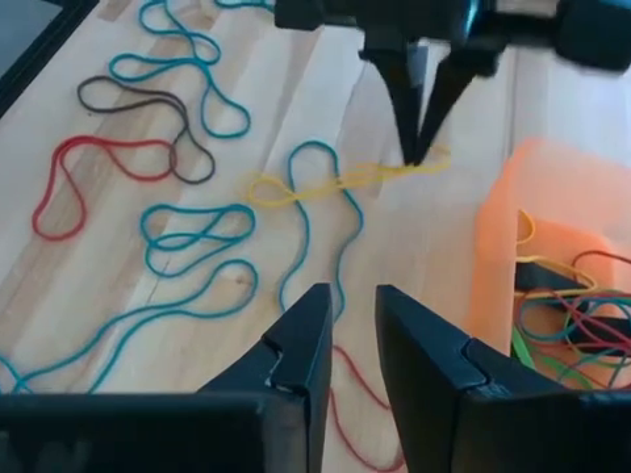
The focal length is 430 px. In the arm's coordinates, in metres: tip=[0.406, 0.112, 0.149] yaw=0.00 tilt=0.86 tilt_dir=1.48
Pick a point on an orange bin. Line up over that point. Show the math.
Orange bin: pixel (601, 205)
Going straight down, the gripper lands at: (314, 395)
Error right in the picture ≈ 0.208 m
Error up in the picture ≈ 0.131 m
Picture right, in the arm's axes = (cos(yaw), sin(yaw)) = (cos(0.00), sin(0.00)) = (1.000, 0.000)
Picture up, in the arm's axes = (-sin(yaw), cos(yaw)) = (0.000, 1.000)
Move = error right · picture right + error up · picture up = 0.208 · (1.000, 0.000) + 0.131 · (0.000, 1.000) = (0.208, 0.131) m
New position = tip + move = (0.406, 0.112) + (0.208, 0.131) = (0.614, 0.243) m
Distance to move = √(0.208² + 0.131²) = 0.246 m
Lined up before moving (within 0.02 m)? 0.246 ≥ 0.02, so no
